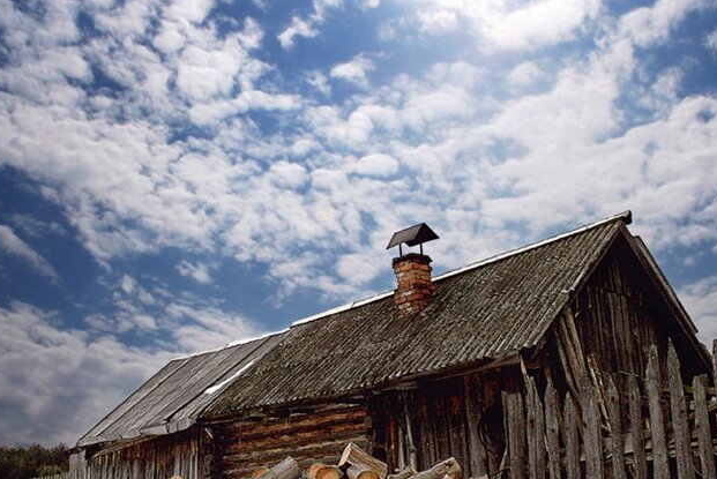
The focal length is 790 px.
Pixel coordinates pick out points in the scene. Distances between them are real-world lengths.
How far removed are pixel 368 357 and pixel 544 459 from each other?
5026mm

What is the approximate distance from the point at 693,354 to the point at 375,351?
6.64 metres

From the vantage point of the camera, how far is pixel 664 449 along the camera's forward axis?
7.99m

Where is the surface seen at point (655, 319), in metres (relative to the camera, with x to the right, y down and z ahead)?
(5.57, 1.51, 15.17)

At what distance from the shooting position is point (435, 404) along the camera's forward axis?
468 inches

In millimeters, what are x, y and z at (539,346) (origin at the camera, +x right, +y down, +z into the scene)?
(2515, 1499, 11116)

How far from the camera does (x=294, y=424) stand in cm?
1394

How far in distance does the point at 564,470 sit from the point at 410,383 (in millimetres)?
3483

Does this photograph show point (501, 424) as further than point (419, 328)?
No

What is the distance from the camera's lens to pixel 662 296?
48.3 feet

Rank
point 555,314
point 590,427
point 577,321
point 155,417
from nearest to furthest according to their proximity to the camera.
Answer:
point 590,427
point 555,314
point 577,321
point 155,417

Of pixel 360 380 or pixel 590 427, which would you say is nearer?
pixel 590 427

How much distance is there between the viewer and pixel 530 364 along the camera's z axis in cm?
1132

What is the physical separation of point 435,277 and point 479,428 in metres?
5.50

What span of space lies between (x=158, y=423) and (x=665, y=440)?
10.1m

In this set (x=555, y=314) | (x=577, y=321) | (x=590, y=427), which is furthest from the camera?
(x=577, y=321)

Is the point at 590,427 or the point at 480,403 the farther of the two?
the point at 480,403

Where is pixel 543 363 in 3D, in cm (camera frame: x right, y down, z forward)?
(271, 182, 1173)

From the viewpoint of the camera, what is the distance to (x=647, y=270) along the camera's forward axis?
1432 cm

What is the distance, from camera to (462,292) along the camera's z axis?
14.5m

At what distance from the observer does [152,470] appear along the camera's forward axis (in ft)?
53.1

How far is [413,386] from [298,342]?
535 cm

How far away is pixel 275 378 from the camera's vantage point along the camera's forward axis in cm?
1483
